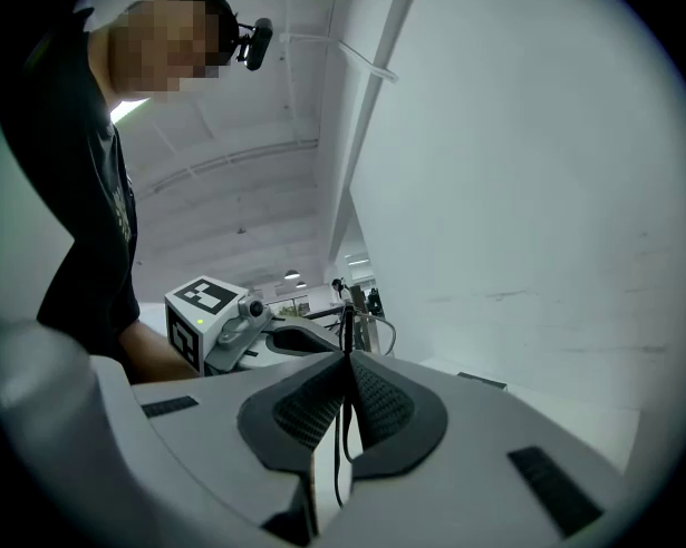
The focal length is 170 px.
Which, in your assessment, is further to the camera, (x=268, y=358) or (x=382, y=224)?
(x=382, y=224)

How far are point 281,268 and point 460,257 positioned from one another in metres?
5.279

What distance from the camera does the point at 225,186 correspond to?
2.447 meters

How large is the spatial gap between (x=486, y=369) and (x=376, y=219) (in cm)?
99.6

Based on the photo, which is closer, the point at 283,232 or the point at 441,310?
the point at 441,310

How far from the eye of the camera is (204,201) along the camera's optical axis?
2554 millimetres

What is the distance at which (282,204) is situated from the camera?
3.486 metres

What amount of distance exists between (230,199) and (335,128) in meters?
2.641

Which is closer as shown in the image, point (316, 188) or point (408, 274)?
point (408, 274)

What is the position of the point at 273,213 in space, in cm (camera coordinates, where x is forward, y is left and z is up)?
(372.4, 165.6, 144.3)

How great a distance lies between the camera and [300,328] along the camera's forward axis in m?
0.195

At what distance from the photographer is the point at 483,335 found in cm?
44.2

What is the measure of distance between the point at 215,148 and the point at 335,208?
1.832 m

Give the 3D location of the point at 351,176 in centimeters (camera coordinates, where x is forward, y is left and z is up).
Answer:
(128.9, -7.2, 82.1)

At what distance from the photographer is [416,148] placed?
21.21 inches

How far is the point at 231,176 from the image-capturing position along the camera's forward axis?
2.283 m

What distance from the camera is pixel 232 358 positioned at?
133 mm

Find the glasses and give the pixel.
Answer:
(346, 320)
